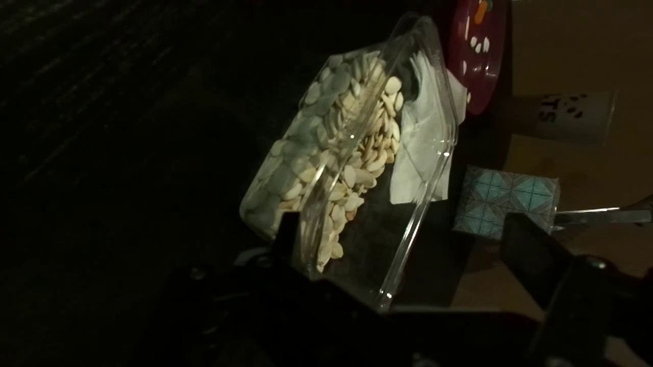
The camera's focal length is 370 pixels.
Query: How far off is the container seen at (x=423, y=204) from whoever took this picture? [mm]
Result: That's 299 millimetres.
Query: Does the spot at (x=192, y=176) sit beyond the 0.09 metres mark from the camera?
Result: Yep.
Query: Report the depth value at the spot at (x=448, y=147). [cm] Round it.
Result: The camera is 47 centimetres from the spot at (x=448, y=147).
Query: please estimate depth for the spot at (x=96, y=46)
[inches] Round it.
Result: 6 inches from the camera.
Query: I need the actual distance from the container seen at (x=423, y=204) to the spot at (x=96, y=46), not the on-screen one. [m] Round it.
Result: They're about 0.24 metres apart.
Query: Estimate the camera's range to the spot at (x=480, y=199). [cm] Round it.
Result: It's about 57 centimetres away.
